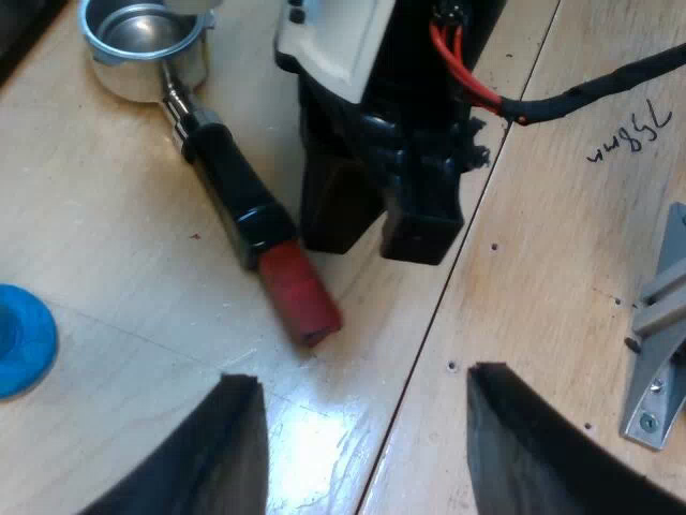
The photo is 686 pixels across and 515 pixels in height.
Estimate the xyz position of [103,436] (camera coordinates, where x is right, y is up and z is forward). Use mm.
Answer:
(-106, -70, 281)

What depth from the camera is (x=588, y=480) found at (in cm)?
7.9

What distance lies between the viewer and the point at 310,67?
0.203 m

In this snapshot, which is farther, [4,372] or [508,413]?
[4,372]

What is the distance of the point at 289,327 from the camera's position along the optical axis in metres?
0.310

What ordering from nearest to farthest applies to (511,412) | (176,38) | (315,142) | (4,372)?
(511,412) < (315,142) < (4,372) < (176,38)

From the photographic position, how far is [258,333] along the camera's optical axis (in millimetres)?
308

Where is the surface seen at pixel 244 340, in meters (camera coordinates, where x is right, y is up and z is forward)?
(-0.050, -0.032, 0.306)

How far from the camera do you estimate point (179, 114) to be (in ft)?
1.063

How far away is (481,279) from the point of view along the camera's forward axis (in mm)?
336

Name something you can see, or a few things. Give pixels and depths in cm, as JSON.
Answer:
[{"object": "blue tamper", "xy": [19, 338], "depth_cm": 27.2}, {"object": "metal holder", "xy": [214, 161], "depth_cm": 31.2}, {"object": "wooden desk", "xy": [97, 225], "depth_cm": 31.6}]

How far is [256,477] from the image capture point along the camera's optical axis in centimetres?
11.4

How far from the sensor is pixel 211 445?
0.089 meters

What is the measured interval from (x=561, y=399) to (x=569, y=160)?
14.0cm

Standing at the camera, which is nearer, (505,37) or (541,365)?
(541,365)

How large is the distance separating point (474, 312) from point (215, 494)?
9.97 inches

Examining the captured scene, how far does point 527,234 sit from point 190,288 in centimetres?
17.9

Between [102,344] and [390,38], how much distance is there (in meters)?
0.191
